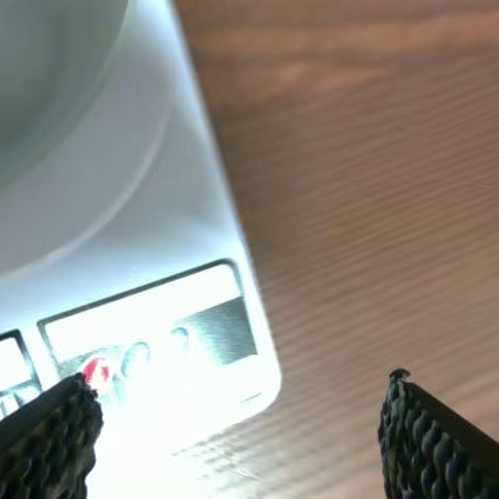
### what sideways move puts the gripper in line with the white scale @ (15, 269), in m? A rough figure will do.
Roughly 0.06 m to the left.

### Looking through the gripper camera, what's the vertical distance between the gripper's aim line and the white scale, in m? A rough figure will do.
Jog 0.01 m up.

